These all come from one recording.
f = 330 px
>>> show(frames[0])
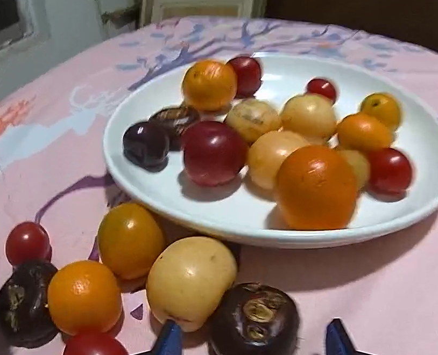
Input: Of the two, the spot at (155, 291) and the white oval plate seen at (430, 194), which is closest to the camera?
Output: the spot at (155, 291)
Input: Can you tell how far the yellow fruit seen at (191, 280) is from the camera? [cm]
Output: 12.6 centimeters
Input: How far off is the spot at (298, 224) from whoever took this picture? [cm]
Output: 15.4 centimeters
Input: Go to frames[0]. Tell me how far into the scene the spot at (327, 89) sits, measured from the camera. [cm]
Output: 27.2 centimeters
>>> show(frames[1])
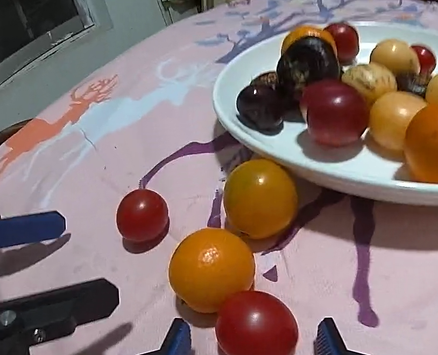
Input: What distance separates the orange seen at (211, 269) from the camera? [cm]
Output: 12.5 centimeters
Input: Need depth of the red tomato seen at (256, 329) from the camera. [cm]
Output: 10.8 centimeters
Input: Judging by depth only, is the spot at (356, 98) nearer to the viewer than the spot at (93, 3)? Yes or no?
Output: yes
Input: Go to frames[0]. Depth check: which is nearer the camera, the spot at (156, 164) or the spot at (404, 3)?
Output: the spot at (156, 164)
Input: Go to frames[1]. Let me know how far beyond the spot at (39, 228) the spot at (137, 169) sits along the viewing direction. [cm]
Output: 5.5 centimeters
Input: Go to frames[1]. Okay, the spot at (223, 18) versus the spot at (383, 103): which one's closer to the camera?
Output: the spot at (383, 103)
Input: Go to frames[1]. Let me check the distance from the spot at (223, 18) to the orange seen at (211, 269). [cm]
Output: 54.4 centimeters
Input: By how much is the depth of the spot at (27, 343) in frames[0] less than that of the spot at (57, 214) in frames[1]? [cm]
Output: 5.8 centimeters
